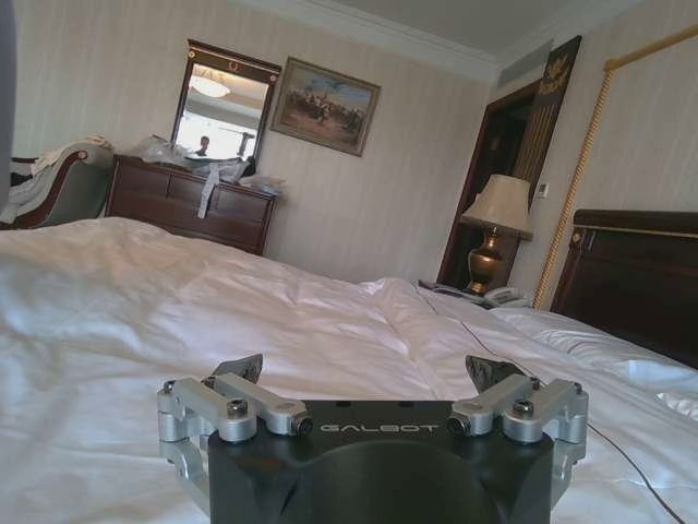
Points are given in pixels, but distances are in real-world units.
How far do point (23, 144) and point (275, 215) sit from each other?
208.8cm

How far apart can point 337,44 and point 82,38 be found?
2041 mm

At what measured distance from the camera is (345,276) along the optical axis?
3.902 m

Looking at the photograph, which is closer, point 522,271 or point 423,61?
point 522,271

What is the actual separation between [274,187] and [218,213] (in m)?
0.463

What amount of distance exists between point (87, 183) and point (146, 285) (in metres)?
2.633

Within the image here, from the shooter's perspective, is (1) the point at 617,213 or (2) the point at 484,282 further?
(2) the point at 484,282

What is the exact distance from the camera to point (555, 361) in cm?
92.7

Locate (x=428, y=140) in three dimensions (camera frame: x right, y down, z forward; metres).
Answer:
(0.753, -1.113, 3.795)

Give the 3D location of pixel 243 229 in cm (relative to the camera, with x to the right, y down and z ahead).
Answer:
(-75.9, -26.9, 324.7)

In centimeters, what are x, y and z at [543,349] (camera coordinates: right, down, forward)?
(48.0, 20.3, 101.6)

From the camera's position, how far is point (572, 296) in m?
2.062

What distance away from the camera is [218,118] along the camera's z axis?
352.9 centimetres

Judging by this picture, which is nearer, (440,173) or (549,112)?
(549,112)

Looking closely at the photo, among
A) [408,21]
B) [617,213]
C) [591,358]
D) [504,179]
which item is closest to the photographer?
[591,358]

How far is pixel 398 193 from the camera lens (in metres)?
3.842

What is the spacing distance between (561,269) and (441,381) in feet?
5.937

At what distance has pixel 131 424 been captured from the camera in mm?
455

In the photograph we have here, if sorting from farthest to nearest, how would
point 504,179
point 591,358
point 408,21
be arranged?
point 408,21 > point 504,179 > point 591,358

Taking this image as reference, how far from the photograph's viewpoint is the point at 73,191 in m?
2.945

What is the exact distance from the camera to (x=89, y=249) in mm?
1140

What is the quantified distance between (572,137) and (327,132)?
6.402 feet

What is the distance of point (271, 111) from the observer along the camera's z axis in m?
3.594
